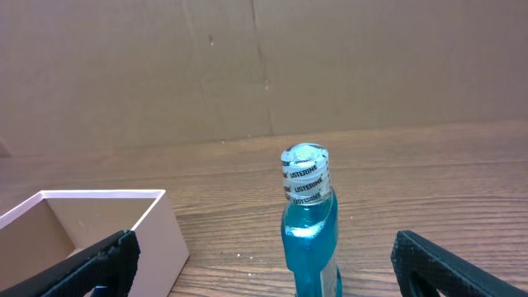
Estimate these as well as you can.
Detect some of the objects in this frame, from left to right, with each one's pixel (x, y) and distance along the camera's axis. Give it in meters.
white cardboard box: [49, 227]; 0.347 m
blue mouthwash bottle: [309, 223]; 0.159 m

